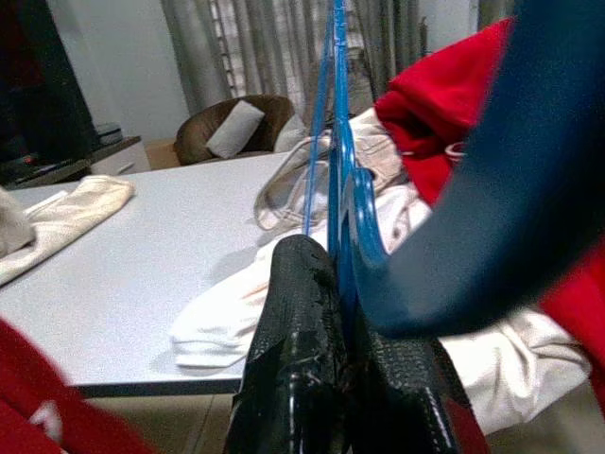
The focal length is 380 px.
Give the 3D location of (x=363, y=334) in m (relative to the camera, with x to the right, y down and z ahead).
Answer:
(0.011, 0.020, 0.071)

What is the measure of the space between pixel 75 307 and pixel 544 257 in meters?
0.488

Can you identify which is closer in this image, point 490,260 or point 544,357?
point 490,260

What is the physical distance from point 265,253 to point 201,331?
12.8 centimetres

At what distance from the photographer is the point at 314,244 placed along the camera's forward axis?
95 mm

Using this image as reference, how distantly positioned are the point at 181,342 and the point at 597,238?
310 millimetres

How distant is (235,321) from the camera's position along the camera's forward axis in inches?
12.40

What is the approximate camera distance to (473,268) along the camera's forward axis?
66mm

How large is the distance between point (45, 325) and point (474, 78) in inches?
20.28

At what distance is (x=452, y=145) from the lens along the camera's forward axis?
0.380 m

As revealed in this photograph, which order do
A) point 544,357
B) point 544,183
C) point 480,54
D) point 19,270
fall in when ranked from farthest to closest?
point 19,270 → point 480,54 → point 544,357 → point 544,183

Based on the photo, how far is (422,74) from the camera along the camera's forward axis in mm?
394

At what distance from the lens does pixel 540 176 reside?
0.061 m

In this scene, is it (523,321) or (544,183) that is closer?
(544,183)

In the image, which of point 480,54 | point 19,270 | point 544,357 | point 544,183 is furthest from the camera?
point 19,270

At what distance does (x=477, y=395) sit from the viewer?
258 mm

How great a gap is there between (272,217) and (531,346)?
0.289 m

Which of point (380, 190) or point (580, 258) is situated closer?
point (580, 258)

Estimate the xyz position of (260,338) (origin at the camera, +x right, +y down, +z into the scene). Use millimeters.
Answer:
(-7, 19, 66)

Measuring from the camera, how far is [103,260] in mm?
546

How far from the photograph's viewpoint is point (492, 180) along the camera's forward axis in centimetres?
6.5

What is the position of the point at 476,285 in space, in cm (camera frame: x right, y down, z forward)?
(3.0, 1.0, 6.6)
